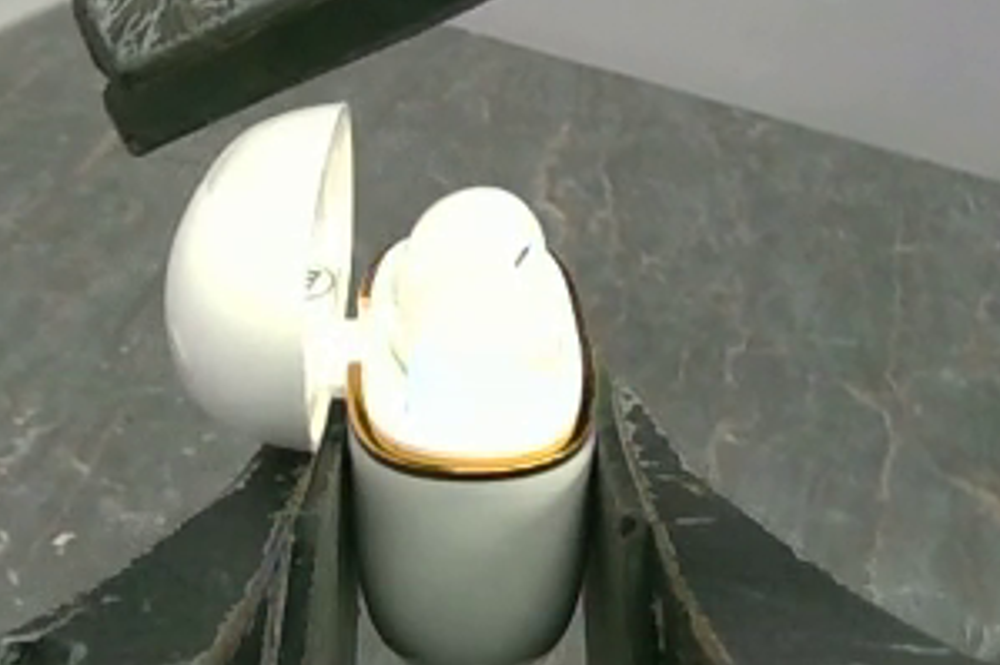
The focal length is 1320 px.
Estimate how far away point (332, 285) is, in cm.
13.3
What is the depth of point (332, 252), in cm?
13.4
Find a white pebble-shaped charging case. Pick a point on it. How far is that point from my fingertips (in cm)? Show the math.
Where the fingertips would meet: at (478, 408), depth ≈ 14.9 cm
White pebble-shaped charging case: at (463, 369), depth ≈ 12.1 cm
Ahead = object depth - fingertip depth = 12.1 - 14.9 = -2.8 cm
Right of the fingertips ≈ -0.1 cm
Down from the fingertips ≈ -0.7 cm
Distance = sqrt(ahead^2 + right^2 + down^2) = sqrt((-2.8)^2 + (-0.1)^2 + (-0.7)^2) = 2.9 cm
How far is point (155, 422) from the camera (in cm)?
55.4
